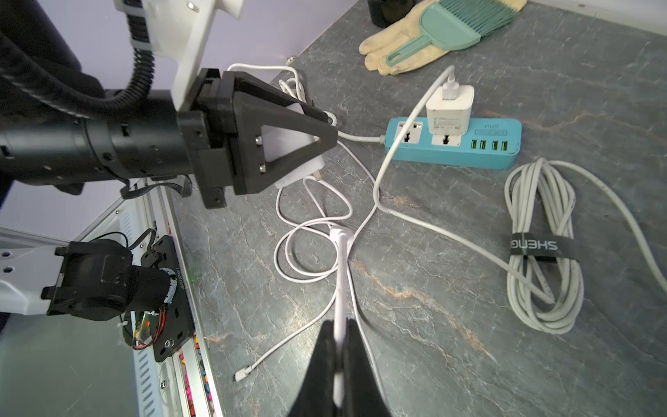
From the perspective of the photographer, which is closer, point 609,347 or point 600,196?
point 609,347

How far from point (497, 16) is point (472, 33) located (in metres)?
0.040

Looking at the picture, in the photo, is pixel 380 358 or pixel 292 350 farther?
pixel 292 350

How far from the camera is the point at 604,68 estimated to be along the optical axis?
285mm

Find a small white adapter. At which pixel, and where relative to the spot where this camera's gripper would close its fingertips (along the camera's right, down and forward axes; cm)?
[449, 112], offset (12.5, -14.4, 15.7)

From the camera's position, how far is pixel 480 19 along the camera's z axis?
360 mm

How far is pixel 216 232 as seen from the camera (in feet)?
1.369

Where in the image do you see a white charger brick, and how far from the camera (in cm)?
(298, 172), 19.8 cm

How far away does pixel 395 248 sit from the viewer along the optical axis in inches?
11.70

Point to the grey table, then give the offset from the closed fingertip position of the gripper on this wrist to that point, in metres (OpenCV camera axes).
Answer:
[450,343], offset (0.122, 0.083, 0.148)

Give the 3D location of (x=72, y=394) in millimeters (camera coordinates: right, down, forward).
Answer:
(-447, 302, 399)

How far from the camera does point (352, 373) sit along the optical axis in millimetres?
71

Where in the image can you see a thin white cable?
(353,294)

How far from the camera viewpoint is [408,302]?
10.66 inches

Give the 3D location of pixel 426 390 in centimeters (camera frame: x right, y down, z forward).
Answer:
(9.4, 17.5, 23.6)

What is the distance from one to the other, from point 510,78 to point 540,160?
14.9 centimetres

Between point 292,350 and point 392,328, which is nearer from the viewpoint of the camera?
point 392,328

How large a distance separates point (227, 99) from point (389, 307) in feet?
0.833

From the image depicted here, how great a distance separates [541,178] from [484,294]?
138mm

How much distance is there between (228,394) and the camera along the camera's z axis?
0.306 m

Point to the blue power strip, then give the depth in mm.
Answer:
(480, 153), 276 mm

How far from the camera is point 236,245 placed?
1.284 ft
